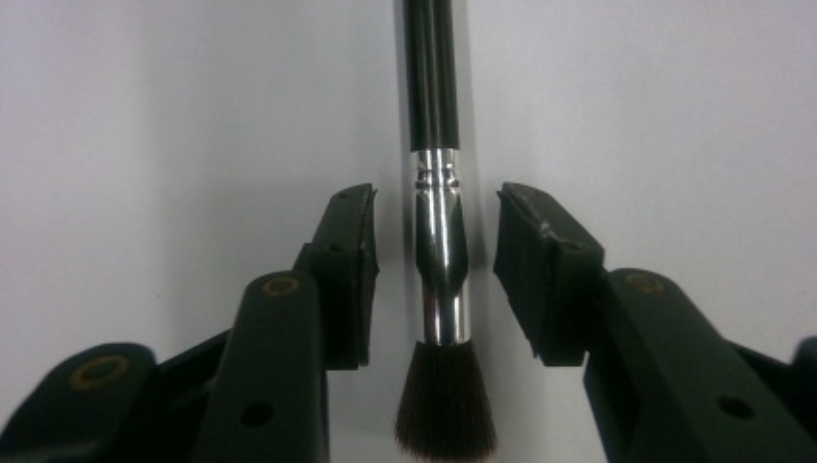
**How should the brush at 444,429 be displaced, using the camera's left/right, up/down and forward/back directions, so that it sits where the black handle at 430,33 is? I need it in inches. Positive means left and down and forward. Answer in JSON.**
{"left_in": 0.1, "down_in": -3.5, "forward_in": 0.4}

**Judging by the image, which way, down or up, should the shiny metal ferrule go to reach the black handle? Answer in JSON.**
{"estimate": "up"}

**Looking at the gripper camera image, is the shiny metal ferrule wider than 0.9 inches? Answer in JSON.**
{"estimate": false}

